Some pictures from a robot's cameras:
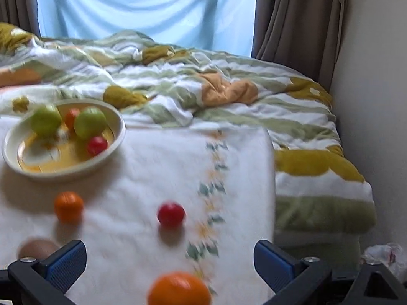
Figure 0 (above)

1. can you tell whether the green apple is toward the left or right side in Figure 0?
left
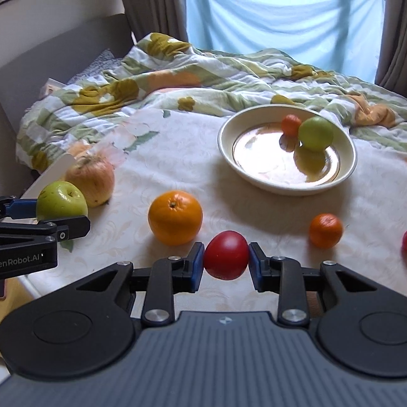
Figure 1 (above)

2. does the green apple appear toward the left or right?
left
